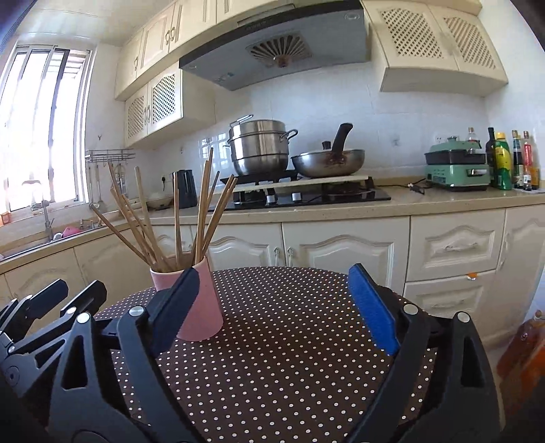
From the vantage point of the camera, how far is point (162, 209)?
1341 millimetres

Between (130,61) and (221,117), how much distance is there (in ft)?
3.254

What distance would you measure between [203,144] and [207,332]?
4.660 feet

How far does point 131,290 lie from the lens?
87.1 centimetres

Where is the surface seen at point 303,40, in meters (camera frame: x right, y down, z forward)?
(0.147, -0.823, 0.771)

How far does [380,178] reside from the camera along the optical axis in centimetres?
103.8

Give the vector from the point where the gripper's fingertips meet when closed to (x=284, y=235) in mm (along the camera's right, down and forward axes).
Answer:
(37, 45, 548)

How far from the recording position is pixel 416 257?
1.731 feet

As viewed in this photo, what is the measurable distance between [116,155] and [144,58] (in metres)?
0.784

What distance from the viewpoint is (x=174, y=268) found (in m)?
0.263

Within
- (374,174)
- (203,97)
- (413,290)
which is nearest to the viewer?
(413,290)

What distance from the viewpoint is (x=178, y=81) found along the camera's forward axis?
103.9cm

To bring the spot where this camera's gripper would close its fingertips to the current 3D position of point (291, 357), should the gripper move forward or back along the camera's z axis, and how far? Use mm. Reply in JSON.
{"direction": "forward", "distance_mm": 70}

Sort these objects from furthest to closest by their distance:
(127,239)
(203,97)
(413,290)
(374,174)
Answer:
(203,97), (374,174), (127,239), (413,290)

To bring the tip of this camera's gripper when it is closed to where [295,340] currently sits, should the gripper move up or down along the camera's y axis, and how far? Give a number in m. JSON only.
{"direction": "down", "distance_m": 0.130}

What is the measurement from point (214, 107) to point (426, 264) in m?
1.506

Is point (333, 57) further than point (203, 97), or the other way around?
point (203, 97)

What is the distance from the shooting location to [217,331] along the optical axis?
256 mm

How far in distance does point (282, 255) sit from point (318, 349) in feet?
1.612

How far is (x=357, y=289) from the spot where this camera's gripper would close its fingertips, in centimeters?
5.3

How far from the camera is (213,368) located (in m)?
0.186

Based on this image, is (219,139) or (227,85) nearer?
(227,85)

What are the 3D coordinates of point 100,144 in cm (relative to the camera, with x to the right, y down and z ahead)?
(-132.3, -50.3, 114.8)

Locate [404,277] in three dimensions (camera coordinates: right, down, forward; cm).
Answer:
(41.9, 21.5, 55.1)

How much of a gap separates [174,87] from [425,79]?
142.1 centimetres

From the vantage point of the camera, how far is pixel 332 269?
0.640m

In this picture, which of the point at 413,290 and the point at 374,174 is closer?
the point at 413,290
